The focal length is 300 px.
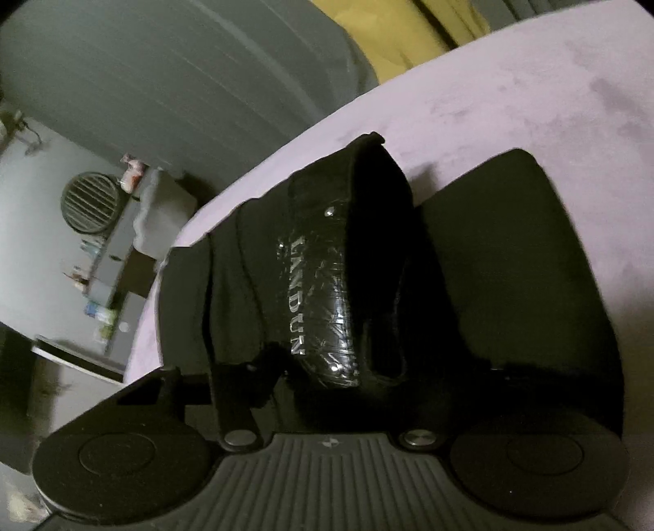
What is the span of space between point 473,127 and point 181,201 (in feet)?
5.572

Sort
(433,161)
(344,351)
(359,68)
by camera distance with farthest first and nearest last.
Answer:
(359,68), (433,161), (344,351)

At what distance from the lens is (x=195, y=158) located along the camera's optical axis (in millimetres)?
1485

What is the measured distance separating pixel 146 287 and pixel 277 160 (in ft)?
5.193

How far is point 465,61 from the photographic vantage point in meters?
0.215

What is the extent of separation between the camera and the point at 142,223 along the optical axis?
4.495 feet

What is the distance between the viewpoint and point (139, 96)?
1.057 m

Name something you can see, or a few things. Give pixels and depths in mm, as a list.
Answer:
- round vent [92, 201]: 1693 mm

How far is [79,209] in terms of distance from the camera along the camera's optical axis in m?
1.623

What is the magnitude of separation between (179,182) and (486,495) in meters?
2.123

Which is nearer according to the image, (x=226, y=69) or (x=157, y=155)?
(x=226, y=69)

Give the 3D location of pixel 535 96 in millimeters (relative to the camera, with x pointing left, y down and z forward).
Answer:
(-140, -125, 145)

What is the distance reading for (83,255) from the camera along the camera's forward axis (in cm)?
164.7

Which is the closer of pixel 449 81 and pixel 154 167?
pixel 449 81

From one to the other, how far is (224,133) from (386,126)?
1.258 metres

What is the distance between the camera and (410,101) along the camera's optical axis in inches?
9.88

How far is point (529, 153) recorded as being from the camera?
13.8cm

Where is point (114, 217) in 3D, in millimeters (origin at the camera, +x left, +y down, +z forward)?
(1593, -451, 1799)
